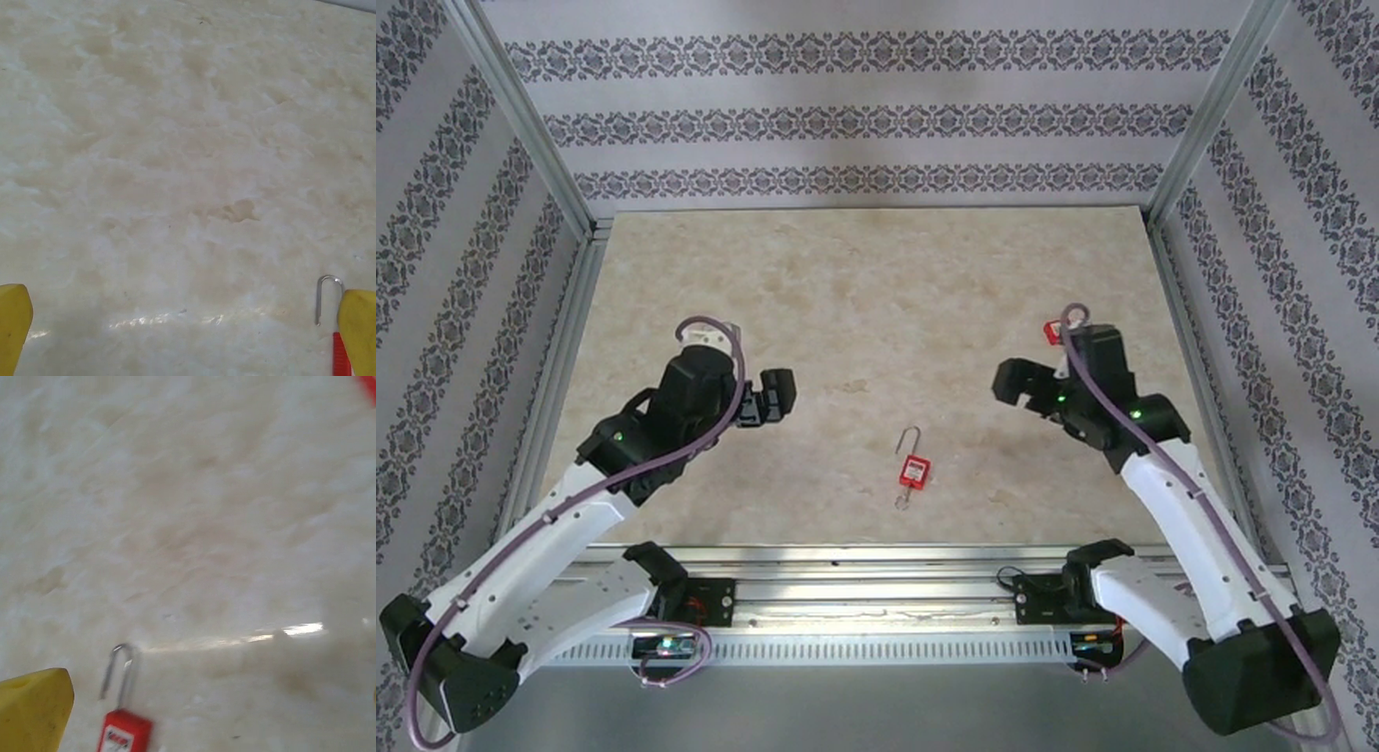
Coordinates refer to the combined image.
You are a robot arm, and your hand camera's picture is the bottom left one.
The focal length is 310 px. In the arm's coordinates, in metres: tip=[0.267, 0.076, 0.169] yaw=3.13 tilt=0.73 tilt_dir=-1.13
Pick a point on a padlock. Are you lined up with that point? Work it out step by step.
Padlock: pixel (124, 733)
Spot straight below the gripper: (297, 648)
Error right in the picture ≈ -0.144 m
Error up in the picture ≈ -0.072 m
Picture right, in the arm's axes = (cos(yaw), sin(yaw)) = (cos(3.13), sin(3.13)) = (-1.000, 0.012)
Picture up, in the arm's axes = (-sin(yaw), cos(yaw)) = (-0.012, -1.000)
Move = error right × picture right + error up × picture up = -0.144 × (-1.000, 0.012) + (-0.072) × (-0.012, -1.000) = (0.145, 0.070) m
Goal = tip + move = (0.267, 0.076) + (0.145, 0.070) = (0.412, 0.146) m
Length of the move = √(0.145² + 0.070²) = 0.161 m
Lined up (within 0.02 m)? 0.161 ≥ 0.02, so no
